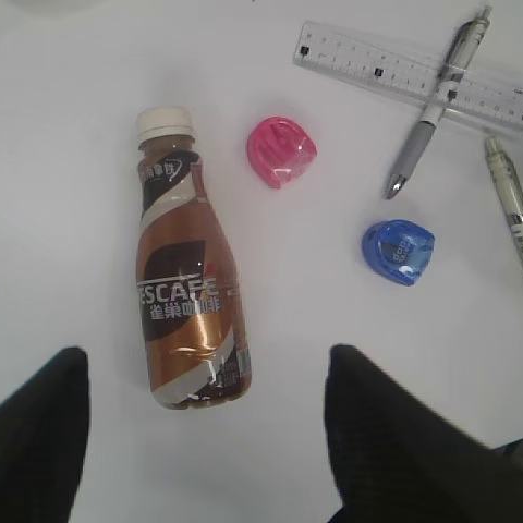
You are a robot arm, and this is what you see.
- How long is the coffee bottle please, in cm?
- 16.2 cm.
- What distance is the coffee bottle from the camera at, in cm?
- 27.8 cm.
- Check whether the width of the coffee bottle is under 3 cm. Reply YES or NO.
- NO.
